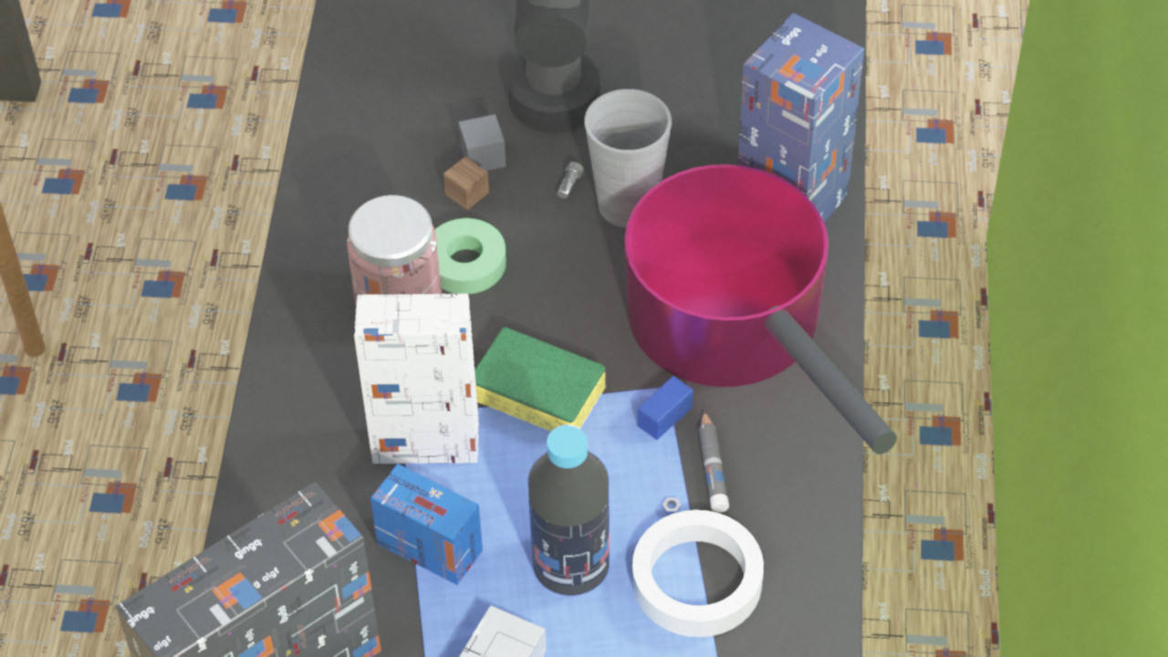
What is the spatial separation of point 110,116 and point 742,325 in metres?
1.784

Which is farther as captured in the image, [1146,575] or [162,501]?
[162,501]

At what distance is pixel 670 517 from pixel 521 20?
0.483 metres

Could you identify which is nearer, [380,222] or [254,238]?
[380,222]

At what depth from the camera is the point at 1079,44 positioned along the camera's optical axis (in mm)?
2548

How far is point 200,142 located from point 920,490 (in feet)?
3.814

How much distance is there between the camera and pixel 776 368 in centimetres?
204.9

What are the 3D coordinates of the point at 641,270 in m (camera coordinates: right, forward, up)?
(0.050, 2.115, 0.051)

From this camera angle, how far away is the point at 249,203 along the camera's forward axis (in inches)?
134.88

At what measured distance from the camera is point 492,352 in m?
2.035

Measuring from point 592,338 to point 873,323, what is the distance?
1257mm

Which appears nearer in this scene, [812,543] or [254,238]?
[812,543]

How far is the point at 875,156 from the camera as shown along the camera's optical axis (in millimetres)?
3466

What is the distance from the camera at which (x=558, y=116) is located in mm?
2209

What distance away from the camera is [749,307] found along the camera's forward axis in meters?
2.097

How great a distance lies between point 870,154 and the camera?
346.8 cm

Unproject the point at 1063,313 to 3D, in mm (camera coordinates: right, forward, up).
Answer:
(508, 2566, 16)
